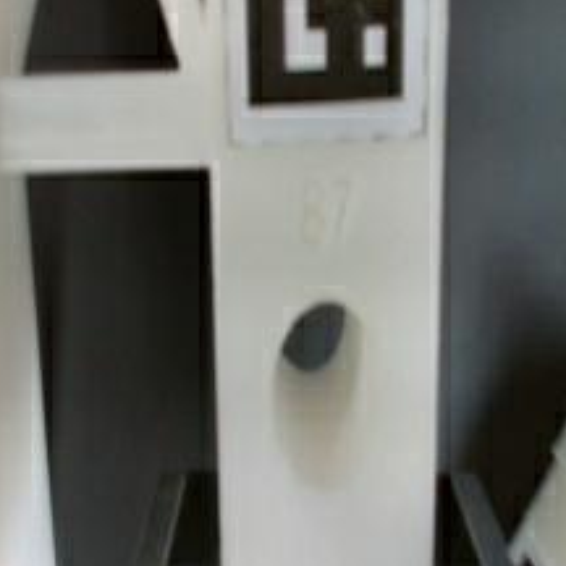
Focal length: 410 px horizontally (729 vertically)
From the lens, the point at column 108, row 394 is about 13 centimeters away.
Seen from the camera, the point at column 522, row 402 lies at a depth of 14 centimeters.
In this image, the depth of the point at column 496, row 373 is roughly 14 centimeters.
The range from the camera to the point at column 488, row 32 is 13 centimeters.
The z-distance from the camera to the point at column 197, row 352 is 13 centimeters.
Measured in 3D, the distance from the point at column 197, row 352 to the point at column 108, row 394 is 3 centimeters.
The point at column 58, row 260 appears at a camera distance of 13 centimeters.
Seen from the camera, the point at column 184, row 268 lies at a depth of 13 centimeters.
